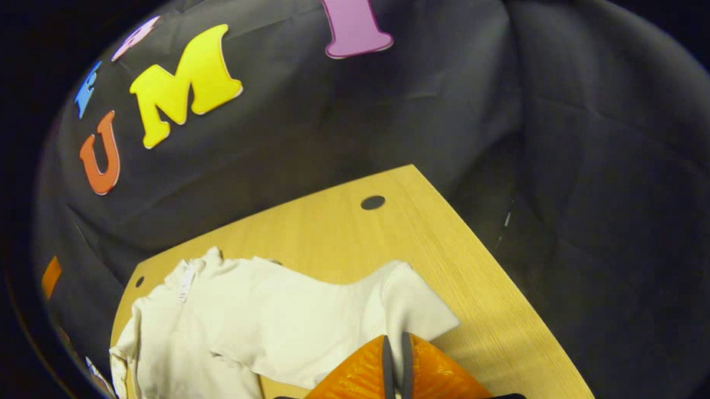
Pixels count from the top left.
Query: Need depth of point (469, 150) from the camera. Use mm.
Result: ~640 millimeters
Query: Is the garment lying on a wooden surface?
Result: Yes, it's lying on a light wooden tabletop.
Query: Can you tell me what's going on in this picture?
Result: An orange-fingered gripper is at the edge of a cream-coloured garment lying on a wooden table, with colourful letters on a dark backdrop behind it.
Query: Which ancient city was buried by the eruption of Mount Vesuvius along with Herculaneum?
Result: Pompeii was buried along with Herculaneum in AD 79.
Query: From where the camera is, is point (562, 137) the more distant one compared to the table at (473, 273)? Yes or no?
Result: yes
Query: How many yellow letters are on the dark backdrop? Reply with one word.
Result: One
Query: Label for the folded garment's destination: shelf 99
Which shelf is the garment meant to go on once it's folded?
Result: Shelf 99
